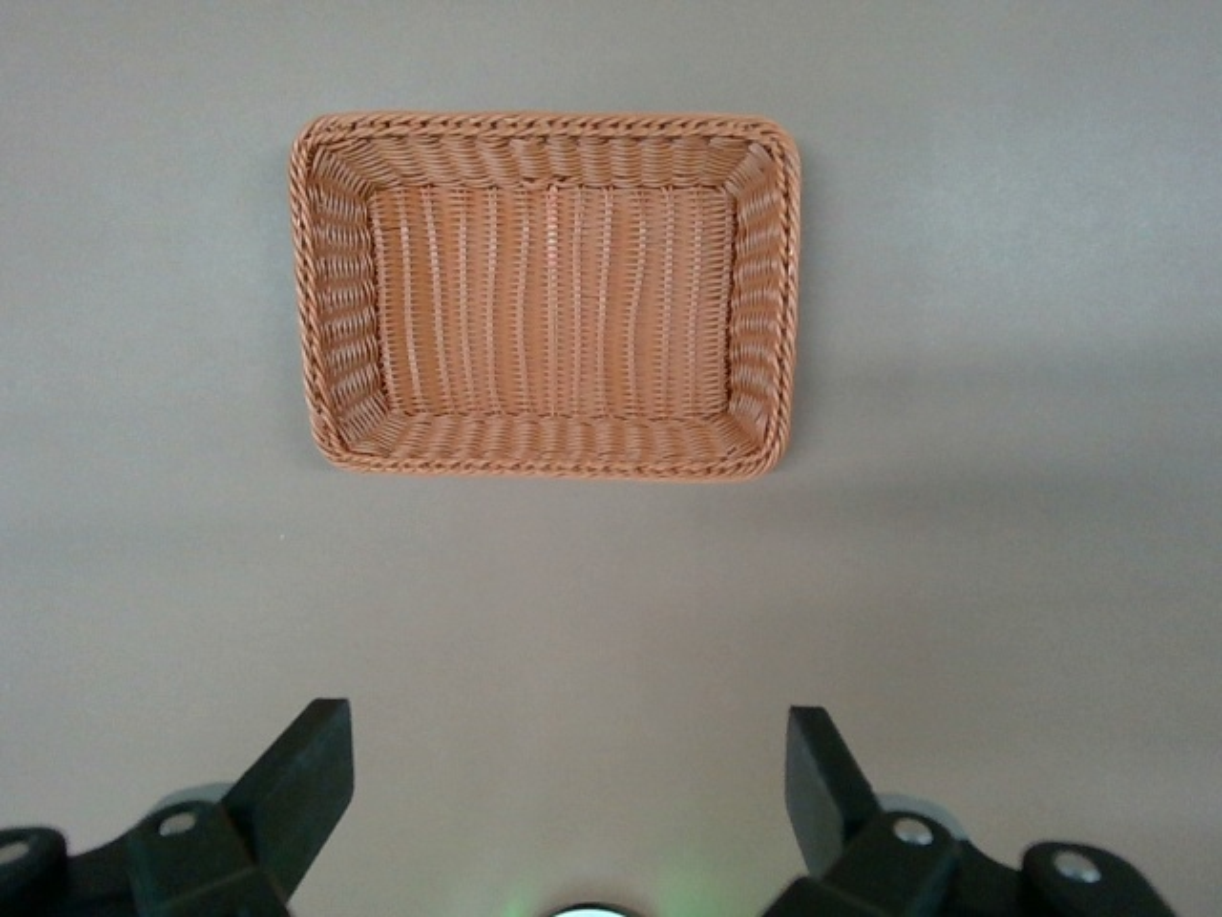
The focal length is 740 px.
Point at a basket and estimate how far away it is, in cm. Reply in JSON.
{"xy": [541, 295], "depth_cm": 56.3}
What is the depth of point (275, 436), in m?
0.597
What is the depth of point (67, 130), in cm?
55.0
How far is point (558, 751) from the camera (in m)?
0.648
